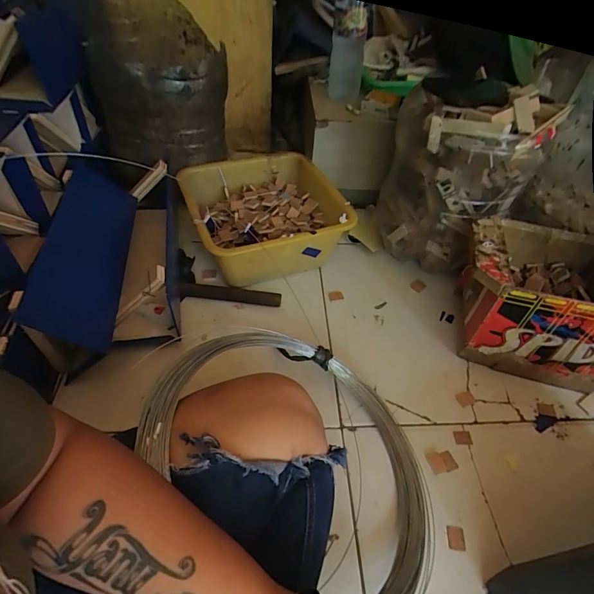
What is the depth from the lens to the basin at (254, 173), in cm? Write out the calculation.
Edges: (197, 232), (342, 195)
True size across the view ≈ 29.5 cm
Apparent size = √((342 - 197)² + (232 - 195)²) = 150 px
Focal length ≈ 380 px
Depth = focal length × true size / apparent size = 380 × 29.5 / 150 = 74.7 cm
